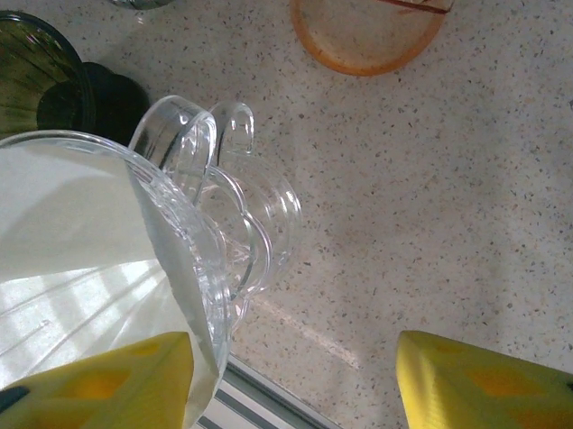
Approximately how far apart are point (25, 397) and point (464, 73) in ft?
0.916

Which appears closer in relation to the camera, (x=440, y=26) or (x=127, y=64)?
(x=440, y=26)

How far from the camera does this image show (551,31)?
0.232 m

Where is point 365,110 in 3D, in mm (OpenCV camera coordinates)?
(57, -75, 254)

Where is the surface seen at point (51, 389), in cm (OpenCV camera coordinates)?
(-4.2, 3.2, 6.3)

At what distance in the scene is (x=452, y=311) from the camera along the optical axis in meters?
0.257

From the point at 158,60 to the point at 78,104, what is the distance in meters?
0.070

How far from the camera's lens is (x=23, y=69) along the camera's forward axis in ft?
0.762

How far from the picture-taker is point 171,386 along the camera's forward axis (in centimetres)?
7.9

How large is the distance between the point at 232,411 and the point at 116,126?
0.808 feet

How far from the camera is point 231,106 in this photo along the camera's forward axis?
26.9 cm

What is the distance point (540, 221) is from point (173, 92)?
0.934 ft

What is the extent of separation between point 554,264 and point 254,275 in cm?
21.5

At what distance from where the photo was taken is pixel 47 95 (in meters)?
0.257

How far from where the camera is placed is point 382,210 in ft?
0.848

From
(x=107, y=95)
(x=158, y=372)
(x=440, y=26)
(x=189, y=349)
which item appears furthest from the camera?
(x=107, y=95)

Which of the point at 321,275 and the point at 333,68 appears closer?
the point at 333,68

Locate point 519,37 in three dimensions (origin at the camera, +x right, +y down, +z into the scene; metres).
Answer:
(0.156, -0.119, 0.235)

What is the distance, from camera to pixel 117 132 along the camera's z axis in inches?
10.54

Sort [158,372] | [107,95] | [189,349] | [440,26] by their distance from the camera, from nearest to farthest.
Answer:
1. [158,372]
2. [189,349]
3. [440,26]
4. [107,95]

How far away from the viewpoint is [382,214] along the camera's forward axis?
25.9 centimetres

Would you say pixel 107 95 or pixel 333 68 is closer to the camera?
pixel 333 68

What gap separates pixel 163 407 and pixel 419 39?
26.3 cm
